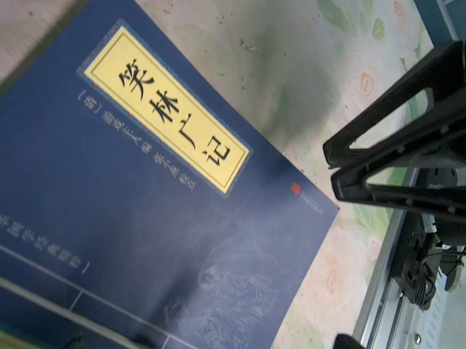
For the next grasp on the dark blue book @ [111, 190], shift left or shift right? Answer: left
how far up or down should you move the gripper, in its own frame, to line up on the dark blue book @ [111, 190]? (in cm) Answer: up 3.6 cm
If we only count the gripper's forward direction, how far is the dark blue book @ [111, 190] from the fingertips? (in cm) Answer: 5.2 cm
